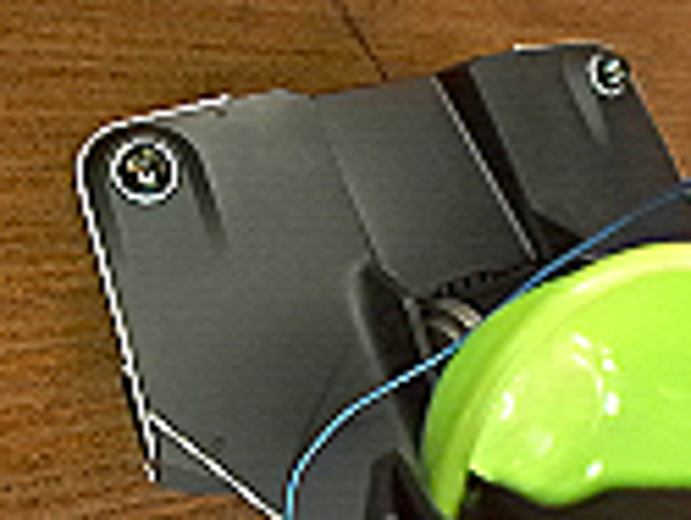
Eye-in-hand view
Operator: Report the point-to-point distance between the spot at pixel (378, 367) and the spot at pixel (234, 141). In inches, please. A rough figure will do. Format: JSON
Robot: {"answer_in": 10}
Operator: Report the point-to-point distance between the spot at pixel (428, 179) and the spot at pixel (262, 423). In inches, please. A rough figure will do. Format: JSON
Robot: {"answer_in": 12}
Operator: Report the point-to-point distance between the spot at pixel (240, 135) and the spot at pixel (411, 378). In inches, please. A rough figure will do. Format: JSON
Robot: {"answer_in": 11}
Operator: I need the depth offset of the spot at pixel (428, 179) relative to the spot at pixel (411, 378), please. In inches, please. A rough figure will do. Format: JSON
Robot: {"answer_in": 4}
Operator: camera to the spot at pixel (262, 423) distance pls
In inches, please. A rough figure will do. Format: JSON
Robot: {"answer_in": 16}
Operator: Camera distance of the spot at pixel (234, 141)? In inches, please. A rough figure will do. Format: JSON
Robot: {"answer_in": 18}
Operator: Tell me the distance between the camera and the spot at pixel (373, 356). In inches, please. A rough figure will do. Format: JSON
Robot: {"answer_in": 17}
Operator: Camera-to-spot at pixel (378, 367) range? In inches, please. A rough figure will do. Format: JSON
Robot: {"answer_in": 17}
